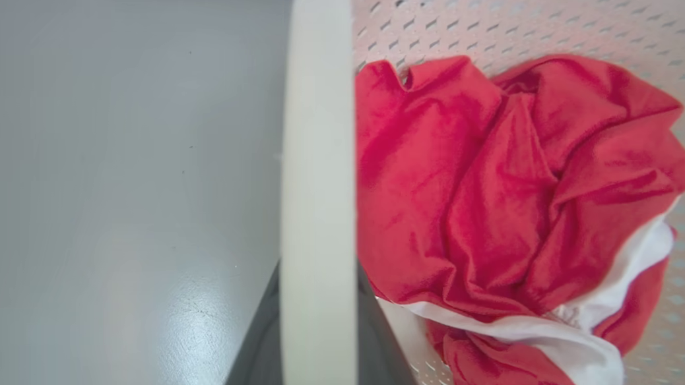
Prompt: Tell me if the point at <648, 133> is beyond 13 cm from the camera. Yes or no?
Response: yes

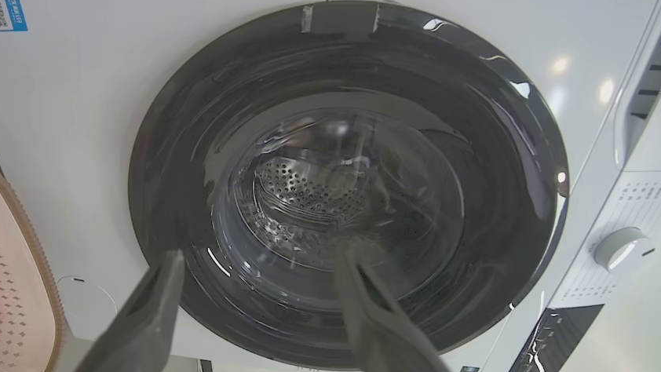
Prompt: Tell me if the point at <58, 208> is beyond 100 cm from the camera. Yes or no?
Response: no

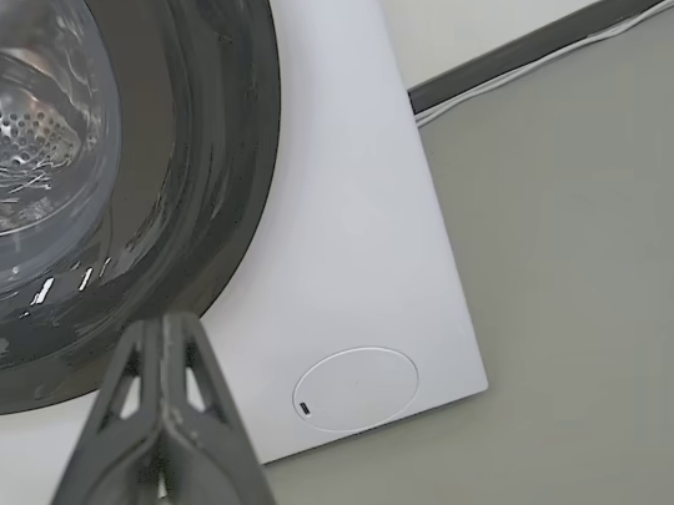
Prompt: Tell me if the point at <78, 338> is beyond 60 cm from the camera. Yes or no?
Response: no

